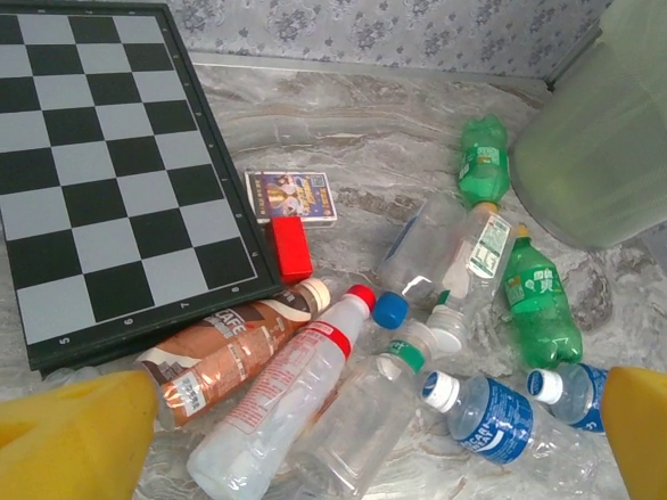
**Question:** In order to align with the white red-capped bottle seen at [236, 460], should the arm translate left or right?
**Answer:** Left for the white red-capped bottle seen at [236, 460].

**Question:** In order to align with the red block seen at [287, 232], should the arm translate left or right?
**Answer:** Left for the red block seen at [287, 232].

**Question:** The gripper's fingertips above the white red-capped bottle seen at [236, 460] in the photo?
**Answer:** Yes.

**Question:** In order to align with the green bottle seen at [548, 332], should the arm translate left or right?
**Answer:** Right for the green bottle seen at [548, 332].

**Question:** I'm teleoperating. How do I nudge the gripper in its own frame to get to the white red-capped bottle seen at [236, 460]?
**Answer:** Shift 0.089 m to the left, 0.186 m down and 0.123 m forward.

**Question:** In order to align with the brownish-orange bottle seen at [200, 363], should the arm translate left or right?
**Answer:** Left for the brownish-orange bottle seen at [200, 363].

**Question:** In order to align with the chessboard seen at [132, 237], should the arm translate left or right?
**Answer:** Left for the chessboard seen at [132, 237].

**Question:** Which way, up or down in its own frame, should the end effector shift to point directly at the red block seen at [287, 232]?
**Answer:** In the gripper's own frame, pointing straight at the red block seen at [287, 232] requires the gripper to move down.

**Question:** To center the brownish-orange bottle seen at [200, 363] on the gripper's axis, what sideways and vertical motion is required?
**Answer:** To center the brownish-orange bottle seen at [200, 363] on the tool axis, the gripper moves 0.119 m to the left and 0.145 m down.

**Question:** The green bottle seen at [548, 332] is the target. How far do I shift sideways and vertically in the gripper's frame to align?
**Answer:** Aligning the claw with the green bottle seen at [548, 332] in the gripper's frame takes 0.181 m to the right and 0.227 m down.

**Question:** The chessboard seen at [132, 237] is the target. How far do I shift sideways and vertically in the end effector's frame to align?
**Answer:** To line the gripper up with the chessboard seen at [132, 237] in its own frame, it should move 0.192 m to the left and 0.087 m down.

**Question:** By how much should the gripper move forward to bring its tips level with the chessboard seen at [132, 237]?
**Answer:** Looks like 0.243 m.

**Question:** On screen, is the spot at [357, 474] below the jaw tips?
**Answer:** Yes.

